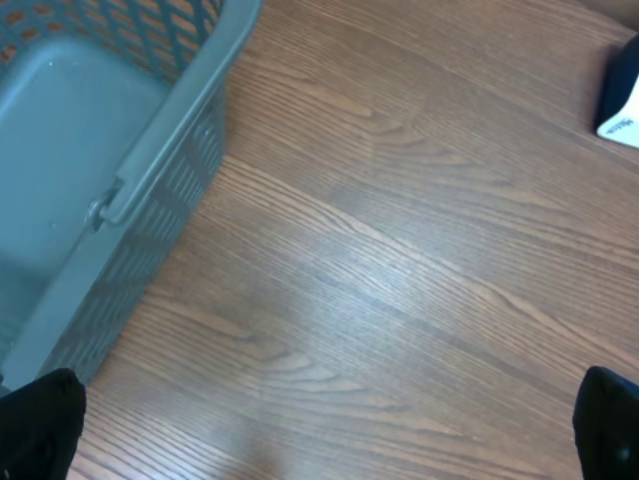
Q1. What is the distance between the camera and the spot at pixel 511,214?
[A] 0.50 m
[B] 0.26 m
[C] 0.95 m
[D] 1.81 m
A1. A

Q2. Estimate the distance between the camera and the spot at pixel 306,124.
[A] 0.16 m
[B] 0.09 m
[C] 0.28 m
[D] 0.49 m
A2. D

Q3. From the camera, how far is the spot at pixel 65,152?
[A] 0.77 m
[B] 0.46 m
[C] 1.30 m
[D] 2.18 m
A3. B

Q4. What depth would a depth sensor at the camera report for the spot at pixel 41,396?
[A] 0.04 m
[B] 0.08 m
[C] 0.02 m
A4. B

